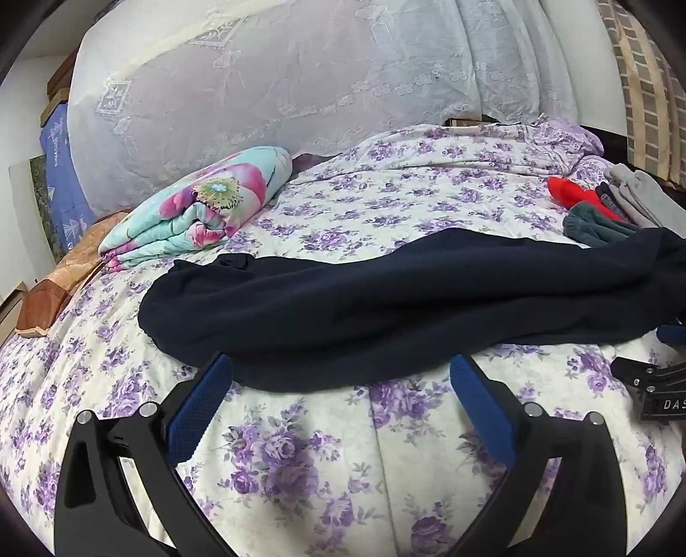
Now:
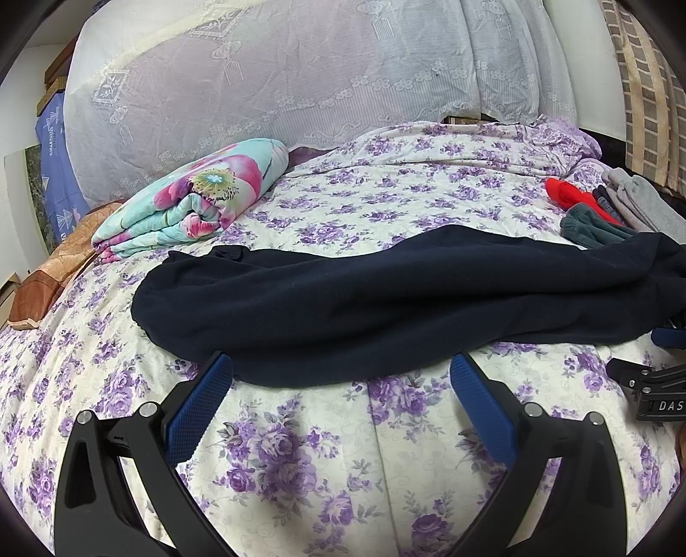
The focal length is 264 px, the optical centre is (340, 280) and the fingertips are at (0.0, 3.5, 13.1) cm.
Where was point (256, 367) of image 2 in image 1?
[260, 373]
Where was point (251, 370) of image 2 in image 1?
[255, 375]
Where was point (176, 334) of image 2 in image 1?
[182, 341]
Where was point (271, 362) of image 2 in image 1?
[277, 369]
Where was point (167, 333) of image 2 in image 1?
[173, 340]
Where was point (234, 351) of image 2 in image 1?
[238, 357]
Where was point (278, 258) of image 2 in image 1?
[281, 265]
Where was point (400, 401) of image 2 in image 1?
[401, 404]
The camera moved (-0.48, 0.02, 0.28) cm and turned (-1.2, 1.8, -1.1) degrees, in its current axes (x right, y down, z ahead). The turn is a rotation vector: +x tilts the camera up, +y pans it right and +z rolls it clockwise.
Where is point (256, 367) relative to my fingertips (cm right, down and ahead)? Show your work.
Match in image 1: (260, 373)
Lens distortion: small
With the camera's turn undone = (260, 373) rotated by (1.2, -1.8, 1.1) degrees = (250, 366)
Disparity in x = 250 − 256 = -6 px, too small to triangulate
Depth ≈ 16.0 cm
Right of the camera ≈ -5.5 cm
Down from the camera ≈ 5.7 cm
From the fingertips = (right, down, depth) − fingertips = (-5.5, 5.7, 16.0) − (0.0, 3.5, 13.1) = (-5.5, 2.2, 2.9) cm
Would the fingertips close on that exact spot? no
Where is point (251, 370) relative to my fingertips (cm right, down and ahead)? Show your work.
Match in image 1: (255, 375)
Lens distortion: small
With the camera's turn undone = (255, 375) rotated by (1.2, -1.8, 1.1) degrees = (245, 368)
Disparity in x = 245 − 251 = -6 px, too small to triangulate
Depth ≈ 16.1 cm
Right of the camera ≈ -6.0 cm
Down from the camera ≈ 6.0 cm
From the fingertips = (right, down, depth) − fingertips = (-6.0, 6.0, 16.1) − (0.0, 3.5, 13.1) = (-6.0, 2.5, 3.0) cm
Would the fingertips close on that exact spot? no
